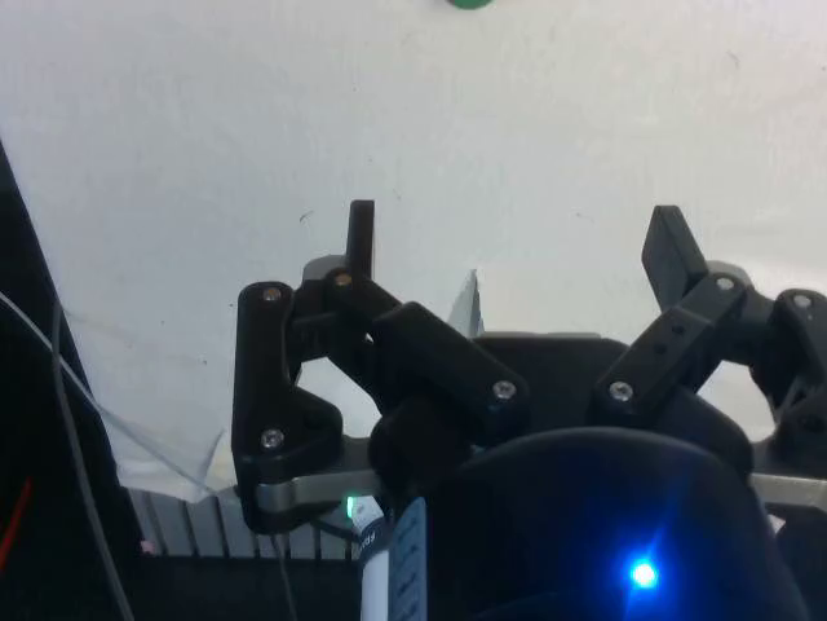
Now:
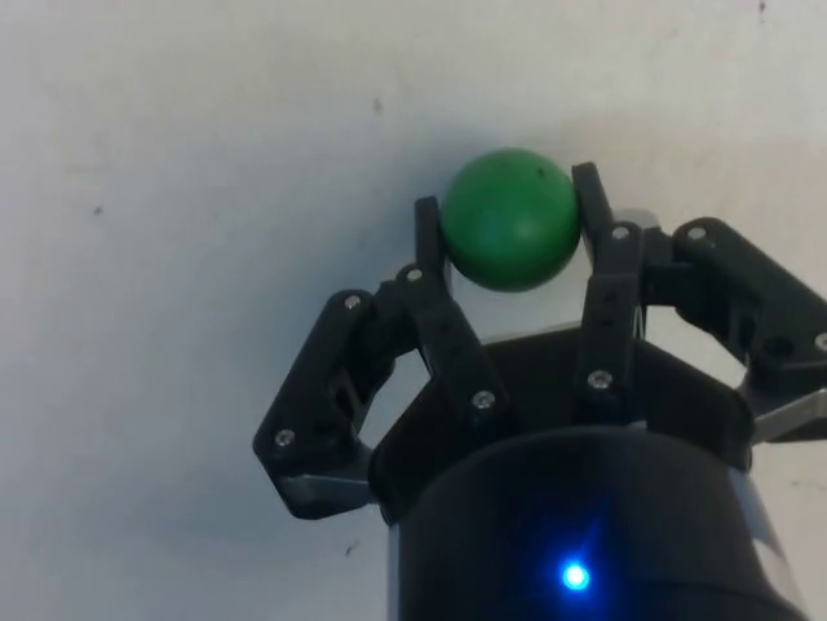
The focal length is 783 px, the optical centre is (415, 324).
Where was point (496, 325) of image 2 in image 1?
[432, 64]
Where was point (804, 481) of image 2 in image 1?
[586, 209]
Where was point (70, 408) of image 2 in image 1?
[153, 69]
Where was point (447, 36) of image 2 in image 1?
out of view
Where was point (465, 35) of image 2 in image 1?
out of view
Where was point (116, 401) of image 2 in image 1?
[185, 70]
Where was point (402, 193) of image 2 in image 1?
out of view
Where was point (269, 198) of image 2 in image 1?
out of view
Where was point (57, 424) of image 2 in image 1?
[141, 80]
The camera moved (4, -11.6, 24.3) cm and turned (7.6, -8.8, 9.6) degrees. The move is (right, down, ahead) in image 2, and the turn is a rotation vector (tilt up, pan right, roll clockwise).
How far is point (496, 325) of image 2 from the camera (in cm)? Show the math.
Match in image 1: (432, 64)
Lens distortion: small
Corrected for the turn = (432, 64) rotated by (-7.6, 8.8, -9.6) degrees = (516, 163)
Parallax in y = 163 - 325 = -162 px
Pixels from centre = 163 - 324 = -161 px
Depth = (focal length × move down - pixels from centre × move ahead) / parallax = (783 × (-11.6) - (-161) × 24.3) / (-162) = (-9082.8 - (-3912.3)) / (-162) = -5170.5 / (-162) = 31.9 cm
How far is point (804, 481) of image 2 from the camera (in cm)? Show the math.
Match in image 1: (586, 209)
Lens distortion: small
Corrected for the turn = (586, 209) rotated by (-7.6, 8.8, -9.6) degrees = (700, 273)
Parallax in y = 273 - 481 = -208 px
Pixels from centre = 273 - 324 = -51 px
Depth = (focal length × move down - pixels from centre × move ahead) / parallax = (783 × (-11.6) - (-51) × 24.3) / (-208) = (-9082.8 - (-1239.3)) / (-208) = -7843.5 / (-208) = 37.7 cm
